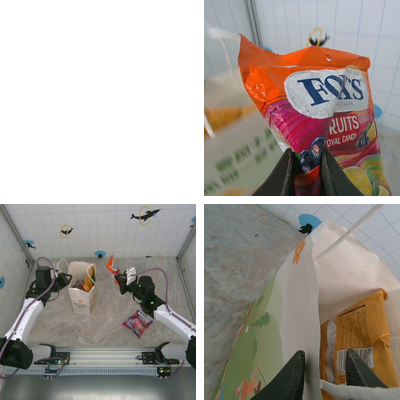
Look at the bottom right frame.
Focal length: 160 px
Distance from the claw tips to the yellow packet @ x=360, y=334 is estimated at 10.8 cm.
